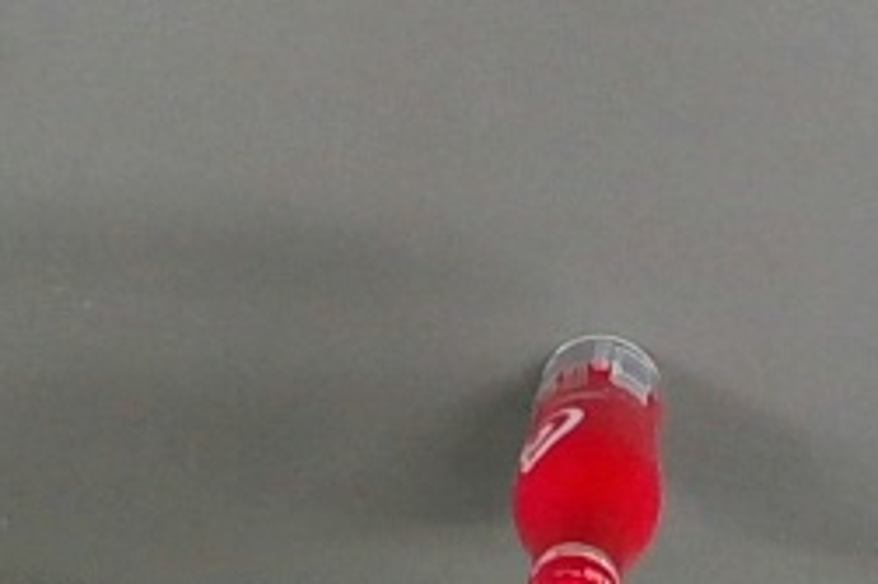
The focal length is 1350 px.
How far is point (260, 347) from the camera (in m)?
0.578
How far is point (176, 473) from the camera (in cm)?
59.0
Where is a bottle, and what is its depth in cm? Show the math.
Pixel: (589, 473)
Edge pixels: (512, 494), (659, 499)
Size in pixels = √((659 - 512)² + (499 - 494)²) = 147 px
Real size ≈ 5.0 cm
Depth = focal length × real size / size in pixels = 1350 × 5.0 / 147 = 45.9 cm
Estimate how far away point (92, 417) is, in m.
0.587
